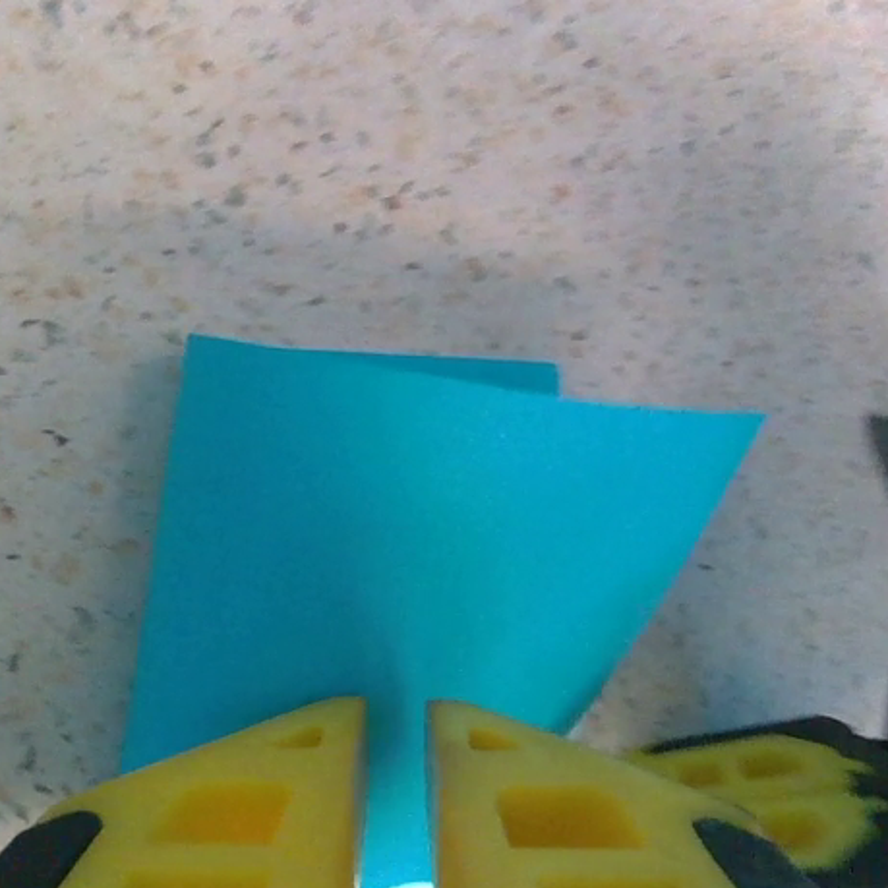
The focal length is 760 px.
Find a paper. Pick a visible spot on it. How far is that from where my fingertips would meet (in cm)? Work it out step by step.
Where the fingertips would meet: at (395, 739), depth: about 9.3 cm
Paper: at (405, 532), depth: about 10.7 cm
Forward = object depth - fingertip depth = 10.7 - 9.3 = 1.4 cm
Right of the fingertips: about 0.2 cm
Down from the fingertips: about -2.4 cm
Distance = sqrt(forward^2 + right^2 + down^2) = sqrt(1.4^2 + 0.2^2 + (-2.4)^2) = 2.8 cm
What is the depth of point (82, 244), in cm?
11.1
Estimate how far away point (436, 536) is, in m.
0.108
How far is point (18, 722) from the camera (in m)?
0.106
